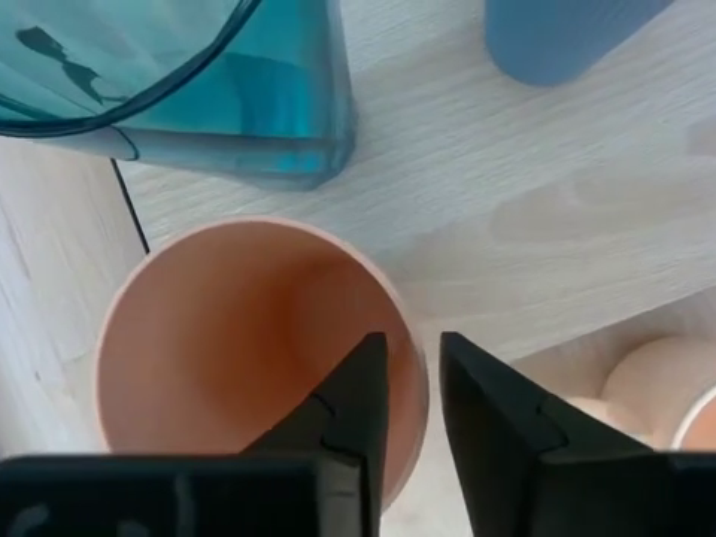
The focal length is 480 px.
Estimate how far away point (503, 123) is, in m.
0.226
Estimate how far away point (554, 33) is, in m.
0.158
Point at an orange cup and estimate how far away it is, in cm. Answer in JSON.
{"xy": [245, 308], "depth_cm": 16.2}
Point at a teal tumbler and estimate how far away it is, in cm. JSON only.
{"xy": [196, 84], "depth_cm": 8.1}
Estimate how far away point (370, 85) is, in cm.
23.3
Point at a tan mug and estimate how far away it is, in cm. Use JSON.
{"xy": [700, 396], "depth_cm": 17.3}
